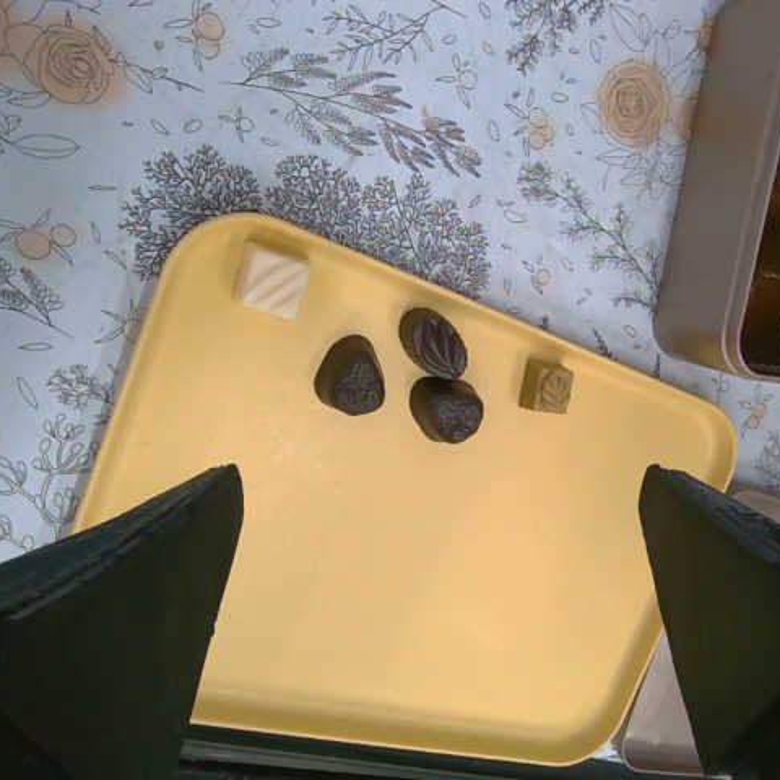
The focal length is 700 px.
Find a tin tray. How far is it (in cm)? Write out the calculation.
Location: (439, 624)
Edges: (295, 736), (476, 304)
Span in pixels = √((476 - 295)² + (736 - 304)²) = 468 px
Physical span ≈ 22.4 cm
Distance = focal length × physical span / span in pixels = 700 × 22.4 / 468 = 33.5 cm
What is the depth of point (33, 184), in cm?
25.6
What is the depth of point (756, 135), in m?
0.304
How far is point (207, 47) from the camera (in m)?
0.265
